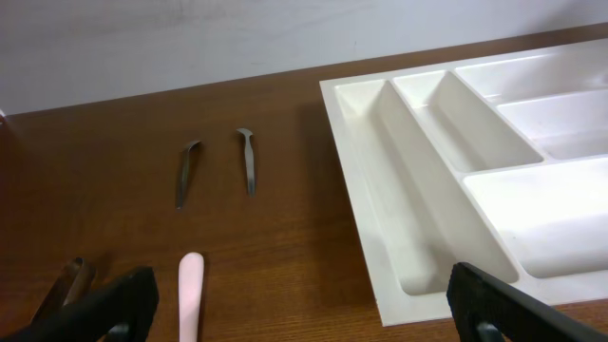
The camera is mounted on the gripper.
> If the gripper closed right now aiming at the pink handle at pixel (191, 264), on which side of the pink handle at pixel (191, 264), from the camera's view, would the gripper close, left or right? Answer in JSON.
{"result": "right"}
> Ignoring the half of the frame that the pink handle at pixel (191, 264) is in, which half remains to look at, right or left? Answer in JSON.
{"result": "right"}
